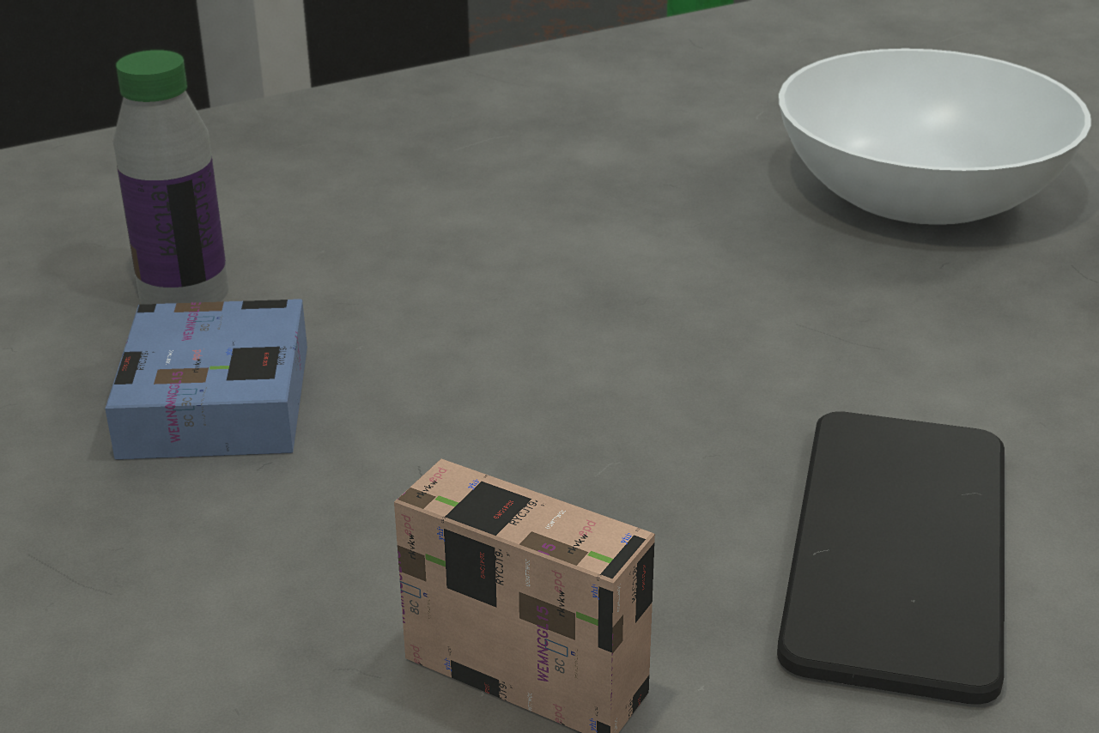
Could you work out the distance between the bottle @ (167, 184) and the phone @ (900, 560)?
Options: 0.761 m | 0.370 m
-> 0.370 m
What's the range from the camera to the bottle @ (167, 184)?
Options: 1.066 m | 0.726 m
-> 0.726 m
Give me the range from the camera to the box @ (209, 380).
Options: 0.462 m | 0.663 m
-> 0.663 m
If you stretched a string from the box @ (209, 380) straight to the bowl @ (932, 130), how long would it be?
Options: 0.459 m | 0.293 m
-> 0.459 m
Which one is deeper in the image, the bowl @ (932, 130) or the phone @ (900, 560)?
Options: the phone | the bowl
-> the bowl
Tell me the distance between the spot at pixel (564, 491) and the spot at pixel (933, 693).
Options: 0.173 m | 0.250 m
-> 0.173 m
Which one is farther, camera-wise: the spot at pixel (95, 183) or the spot at pixel (214, 633)?
Options: the spot at pixel (214, 633) | the spot at pixel (95, 183)
-> the spot at pixel (95, 183)
